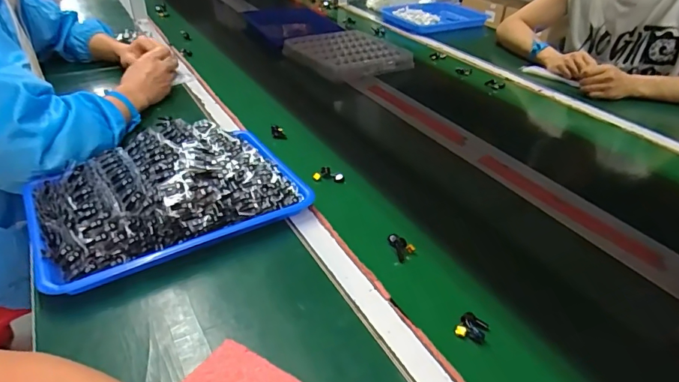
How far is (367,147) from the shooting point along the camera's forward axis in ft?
5.536

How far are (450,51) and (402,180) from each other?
0.522m

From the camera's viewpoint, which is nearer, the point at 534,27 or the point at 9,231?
the point at 9,231

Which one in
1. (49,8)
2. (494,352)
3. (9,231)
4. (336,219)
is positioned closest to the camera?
(494,352)

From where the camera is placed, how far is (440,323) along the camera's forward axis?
1.666ft

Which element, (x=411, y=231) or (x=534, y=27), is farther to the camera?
(x=534, y=27)

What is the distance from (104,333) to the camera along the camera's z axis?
0.447m

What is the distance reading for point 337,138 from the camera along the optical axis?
1724 millimetres

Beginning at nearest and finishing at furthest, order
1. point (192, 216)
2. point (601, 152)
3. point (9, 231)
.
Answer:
point (192, 216) < point (9, 231) < point (601, 152)

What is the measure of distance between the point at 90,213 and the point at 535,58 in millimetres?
1095

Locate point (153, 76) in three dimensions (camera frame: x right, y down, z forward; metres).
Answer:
(-0.360, -0.221, 0.852)

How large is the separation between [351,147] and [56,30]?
1016 millimetres

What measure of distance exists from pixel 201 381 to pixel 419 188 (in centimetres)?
127.5

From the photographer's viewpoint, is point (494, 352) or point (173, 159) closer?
point (494, 352)

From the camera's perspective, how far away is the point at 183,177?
538mm

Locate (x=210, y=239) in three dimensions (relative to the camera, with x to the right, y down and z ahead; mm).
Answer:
(-157, 59, 539)

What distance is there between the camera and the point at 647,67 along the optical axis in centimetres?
111.4

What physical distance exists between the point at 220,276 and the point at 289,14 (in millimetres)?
1208

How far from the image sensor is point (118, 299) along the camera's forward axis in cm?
49.3

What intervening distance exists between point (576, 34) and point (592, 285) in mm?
732

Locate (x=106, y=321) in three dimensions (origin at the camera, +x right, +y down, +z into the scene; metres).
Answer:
(-0.244, 0.137, 0.461)

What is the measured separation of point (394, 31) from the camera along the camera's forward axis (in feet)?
4.660

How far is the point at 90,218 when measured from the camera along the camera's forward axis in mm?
524
